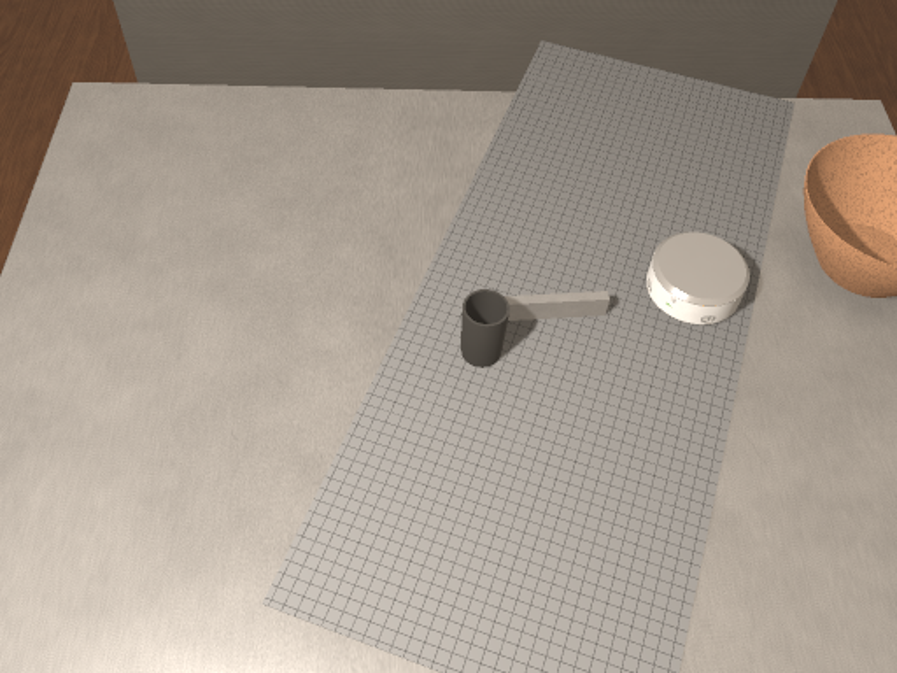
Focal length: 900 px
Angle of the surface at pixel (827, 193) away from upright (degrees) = 28
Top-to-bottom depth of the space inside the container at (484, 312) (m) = 0.06
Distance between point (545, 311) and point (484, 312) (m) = 0.06
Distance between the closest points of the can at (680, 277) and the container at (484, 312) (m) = 0.15
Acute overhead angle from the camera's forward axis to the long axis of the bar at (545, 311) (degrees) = 82
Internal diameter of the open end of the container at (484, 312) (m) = 0.03
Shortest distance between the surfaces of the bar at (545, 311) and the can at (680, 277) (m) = 0.04
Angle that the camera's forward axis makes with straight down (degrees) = 36
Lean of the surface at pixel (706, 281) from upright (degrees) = 90
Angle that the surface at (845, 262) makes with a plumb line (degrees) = 23
